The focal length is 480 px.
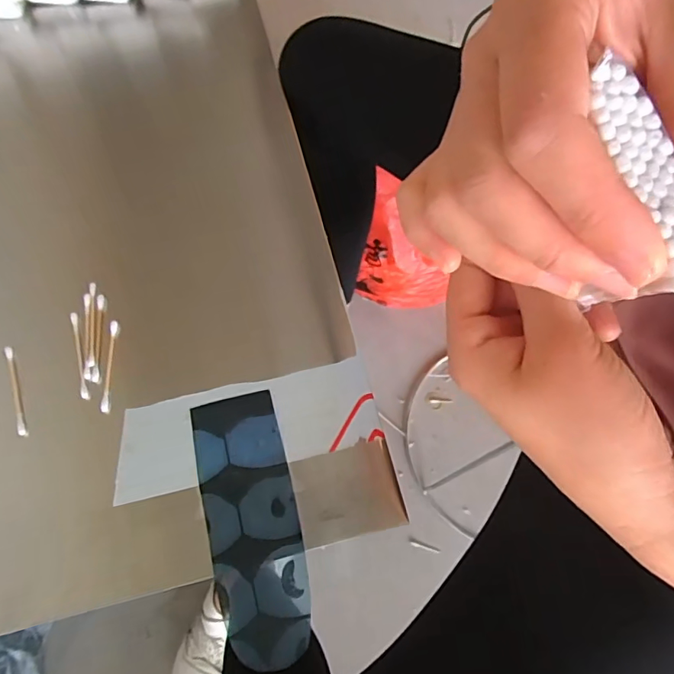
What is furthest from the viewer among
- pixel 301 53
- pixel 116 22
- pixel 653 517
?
pixel 116 22

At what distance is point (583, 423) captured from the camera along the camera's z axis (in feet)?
0.552

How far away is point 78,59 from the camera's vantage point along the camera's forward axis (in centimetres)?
56.1

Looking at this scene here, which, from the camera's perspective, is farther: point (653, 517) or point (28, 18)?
point (28, 18)

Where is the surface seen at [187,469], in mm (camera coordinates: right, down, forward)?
(-105, 93, 339)

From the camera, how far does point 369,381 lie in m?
0.823

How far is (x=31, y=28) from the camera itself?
0.523 m

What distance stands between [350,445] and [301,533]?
2.66 inches

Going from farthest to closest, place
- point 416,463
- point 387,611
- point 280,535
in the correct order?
1. point 416,463
2. point 387,611
3. point 280,535

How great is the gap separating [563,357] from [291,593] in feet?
0.789

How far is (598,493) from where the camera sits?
0.173 meters

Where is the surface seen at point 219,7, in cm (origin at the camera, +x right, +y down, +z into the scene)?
(-13.4, -37.6, 55.4)

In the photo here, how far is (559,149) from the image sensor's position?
114mm

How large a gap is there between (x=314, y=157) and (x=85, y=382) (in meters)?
0.334

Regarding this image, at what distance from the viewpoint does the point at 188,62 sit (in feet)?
1.950

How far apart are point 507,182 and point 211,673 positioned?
27.86 inches

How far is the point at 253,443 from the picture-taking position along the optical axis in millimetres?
346

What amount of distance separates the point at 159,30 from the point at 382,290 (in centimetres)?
47.6

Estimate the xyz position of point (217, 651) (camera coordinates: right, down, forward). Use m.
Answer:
(-0.156, 0.413, 0.630)

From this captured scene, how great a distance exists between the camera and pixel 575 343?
173 mm

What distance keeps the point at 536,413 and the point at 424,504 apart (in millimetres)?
621

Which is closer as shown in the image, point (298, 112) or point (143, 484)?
point (143, 484)

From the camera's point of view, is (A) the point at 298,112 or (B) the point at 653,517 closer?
(B) the point at 653,517
